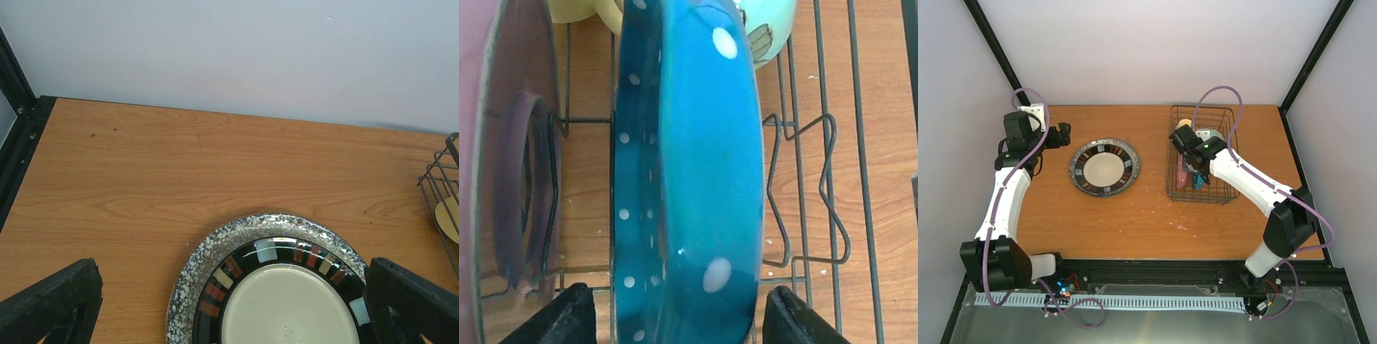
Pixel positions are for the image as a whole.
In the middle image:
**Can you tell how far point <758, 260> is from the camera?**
80 millimeters.

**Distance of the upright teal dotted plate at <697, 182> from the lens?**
73 millimeters.

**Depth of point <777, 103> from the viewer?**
298 millimeters.

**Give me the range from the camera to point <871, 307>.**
289 millimeters.

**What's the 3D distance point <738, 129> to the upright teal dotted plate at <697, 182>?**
15 millimeters.

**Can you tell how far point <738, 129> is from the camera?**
78 millimeters.

